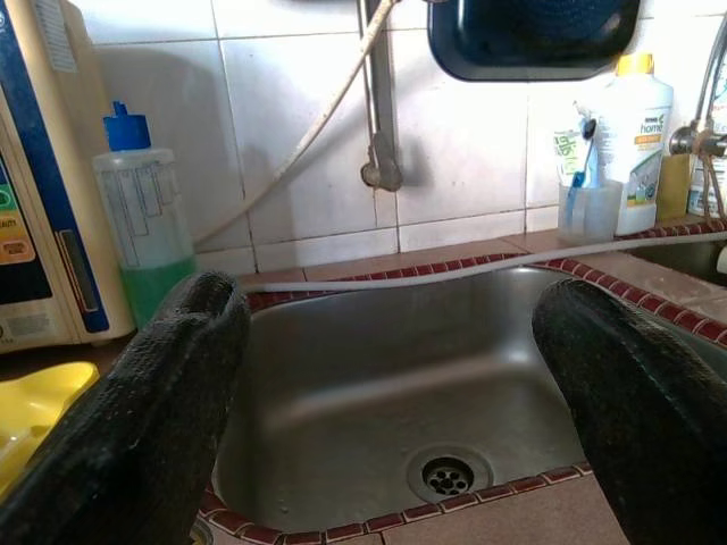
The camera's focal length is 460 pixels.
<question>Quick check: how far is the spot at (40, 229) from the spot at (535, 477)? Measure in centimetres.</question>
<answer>About 37.2 cm, straight-line.</answer>
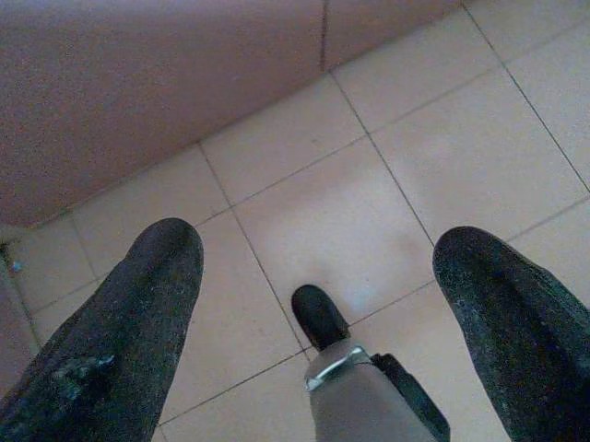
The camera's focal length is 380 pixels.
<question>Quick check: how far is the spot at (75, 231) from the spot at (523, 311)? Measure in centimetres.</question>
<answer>About 77.6 cm, straight-line.</answer>
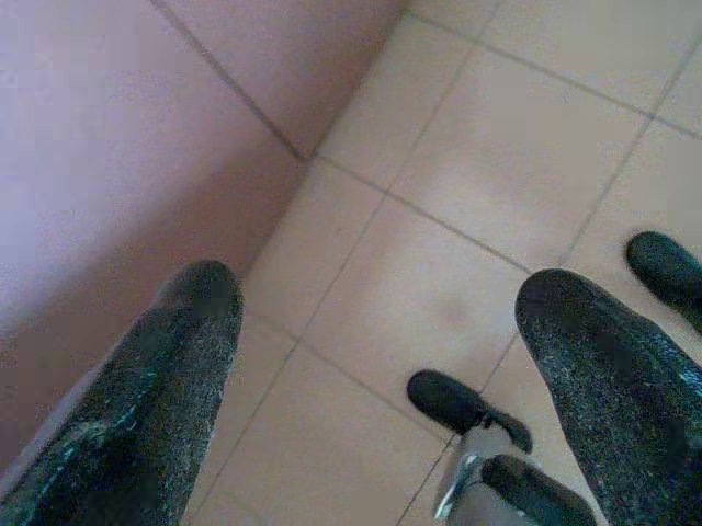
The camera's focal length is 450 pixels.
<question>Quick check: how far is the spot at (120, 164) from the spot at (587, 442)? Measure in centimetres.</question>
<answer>About 42.1 cm, straight-line.</answer>
